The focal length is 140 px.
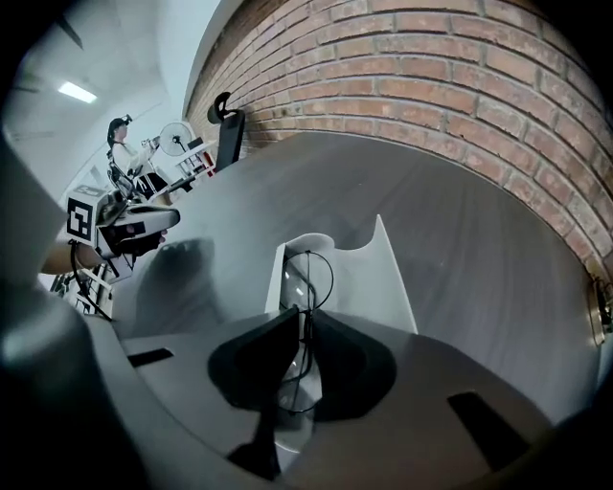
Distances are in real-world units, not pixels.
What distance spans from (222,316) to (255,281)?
50 mm

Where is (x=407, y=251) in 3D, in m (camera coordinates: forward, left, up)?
(0.134, -0.105, -0.008)

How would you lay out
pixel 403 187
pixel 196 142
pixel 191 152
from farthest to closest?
pixel 196 142, pixel 191 152, pixel 403 187

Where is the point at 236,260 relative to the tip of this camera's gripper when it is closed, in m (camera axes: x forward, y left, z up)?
(0.059, 0.080, 0.032)

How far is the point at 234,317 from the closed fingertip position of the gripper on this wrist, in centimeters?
7.0

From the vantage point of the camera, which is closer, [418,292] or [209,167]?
[418,292]

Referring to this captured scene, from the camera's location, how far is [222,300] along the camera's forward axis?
13.7cm

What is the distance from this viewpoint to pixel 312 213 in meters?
0.191

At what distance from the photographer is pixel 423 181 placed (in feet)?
0.654

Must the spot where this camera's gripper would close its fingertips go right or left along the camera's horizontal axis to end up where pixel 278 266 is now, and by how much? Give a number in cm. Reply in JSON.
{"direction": "left", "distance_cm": 2.1}

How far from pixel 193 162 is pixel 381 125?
2059 mm

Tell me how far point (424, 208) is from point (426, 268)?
3.80 inches

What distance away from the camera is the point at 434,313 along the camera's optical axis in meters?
0.094

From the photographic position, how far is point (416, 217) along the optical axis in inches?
6.18

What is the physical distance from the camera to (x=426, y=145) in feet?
0.856

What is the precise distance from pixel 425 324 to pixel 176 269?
1.030 feet

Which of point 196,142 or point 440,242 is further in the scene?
point 196,142

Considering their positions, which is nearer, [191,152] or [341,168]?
[341,168]

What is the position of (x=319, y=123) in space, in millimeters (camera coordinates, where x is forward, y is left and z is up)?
(448, -44, 445)

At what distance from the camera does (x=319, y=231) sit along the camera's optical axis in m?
0.171

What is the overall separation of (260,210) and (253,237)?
0.188 feet

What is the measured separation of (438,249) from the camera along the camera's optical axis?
12.7 centimetres

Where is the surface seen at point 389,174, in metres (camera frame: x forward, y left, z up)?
(0.223, -0.145, 0.122)

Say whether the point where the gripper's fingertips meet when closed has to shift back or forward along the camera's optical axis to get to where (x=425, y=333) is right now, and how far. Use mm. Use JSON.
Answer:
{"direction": "back", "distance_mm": 20}

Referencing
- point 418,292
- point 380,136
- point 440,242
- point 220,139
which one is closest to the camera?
point 418,292

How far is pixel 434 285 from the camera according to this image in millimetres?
107

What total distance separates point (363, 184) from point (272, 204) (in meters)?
0.150
